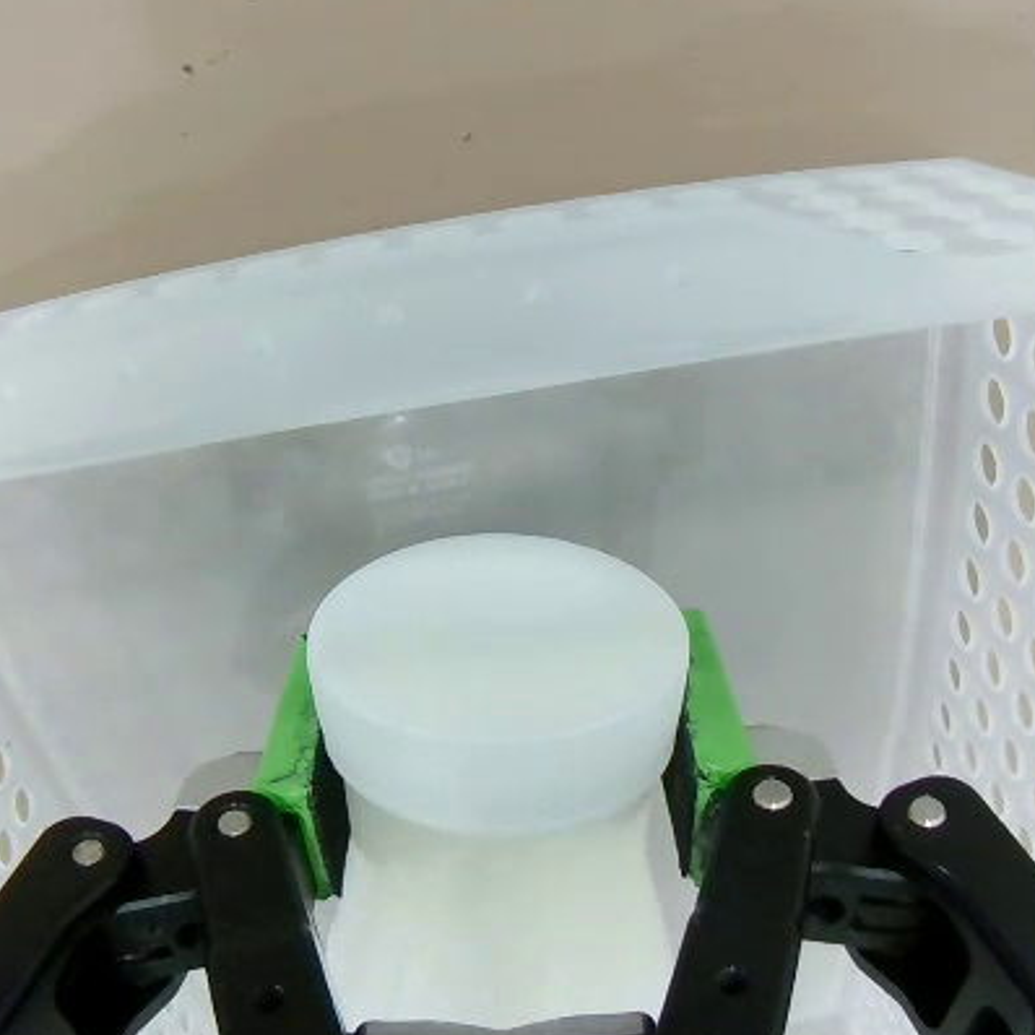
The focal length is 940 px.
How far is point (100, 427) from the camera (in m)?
0.068
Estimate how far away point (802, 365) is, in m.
0.152
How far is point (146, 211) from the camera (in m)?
0.131
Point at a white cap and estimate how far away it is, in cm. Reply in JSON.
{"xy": [500, 677], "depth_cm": 11.9}
